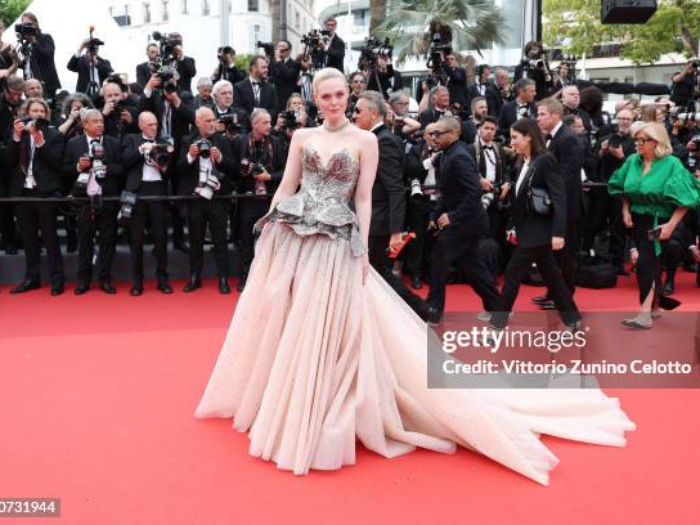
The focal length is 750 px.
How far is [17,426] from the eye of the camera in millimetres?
3892

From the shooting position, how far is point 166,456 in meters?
3.53

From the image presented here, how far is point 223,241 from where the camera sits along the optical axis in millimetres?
7586

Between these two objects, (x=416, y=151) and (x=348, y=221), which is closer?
(x=348, y=221)

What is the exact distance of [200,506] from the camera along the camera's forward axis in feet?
9.97

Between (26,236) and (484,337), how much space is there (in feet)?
15.3

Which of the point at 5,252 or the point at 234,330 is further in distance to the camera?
the point at 5,252

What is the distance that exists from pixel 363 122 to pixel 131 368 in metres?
2.33

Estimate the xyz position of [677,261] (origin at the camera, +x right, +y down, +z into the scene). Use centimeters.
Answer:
(322, -1, 730)

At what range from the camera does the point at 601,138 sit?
28.2 ft

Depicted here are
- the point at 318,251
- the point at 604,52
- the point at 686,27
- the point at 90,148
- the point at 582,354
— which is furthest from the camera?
the point at 604,52

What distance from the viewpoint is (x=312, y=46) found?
1037cm

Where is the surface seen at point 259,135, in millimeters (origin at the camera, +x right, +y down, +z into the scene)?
(-910, -1272, 7500)

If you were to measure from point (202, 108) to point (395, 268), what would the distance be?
2.61 metres

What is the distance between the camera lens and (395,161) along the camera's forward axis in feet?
18.5

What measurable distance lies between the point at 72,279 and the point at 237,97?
3.15 m

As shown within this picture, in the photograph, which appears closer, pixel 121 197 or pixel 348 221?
pixel 348 221

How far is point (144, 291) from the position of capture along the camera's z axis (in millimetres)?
7549

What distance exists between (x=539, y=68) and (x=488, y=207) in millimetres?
3182

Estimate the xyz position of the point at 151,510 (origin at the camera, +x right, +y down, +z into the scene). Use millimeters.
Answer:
(-795, 991, 2993)

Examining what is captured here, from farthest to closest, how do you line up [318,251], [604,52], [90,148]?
[604,52] > [90,148] > [318,251]

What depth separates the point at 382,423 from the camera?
3.56m

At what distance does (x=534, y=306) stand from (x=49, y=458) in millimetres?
4616
